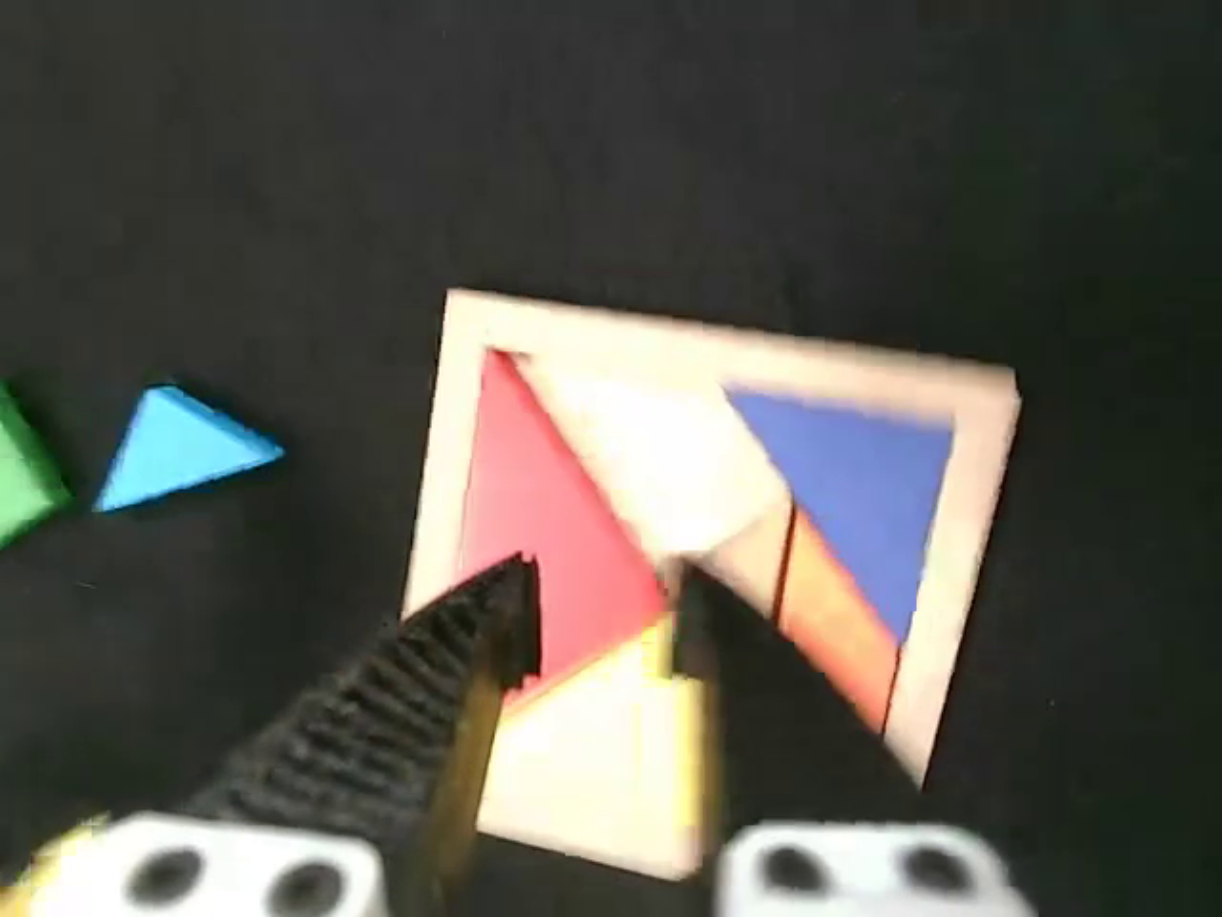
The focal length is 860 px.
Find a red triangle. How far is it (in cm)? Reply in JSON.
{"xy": [537, 505], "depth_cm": 18.6}
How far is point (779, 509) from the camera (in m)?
0.182
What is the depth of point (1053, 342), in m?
0.172
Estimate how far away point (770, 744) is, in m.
0.091
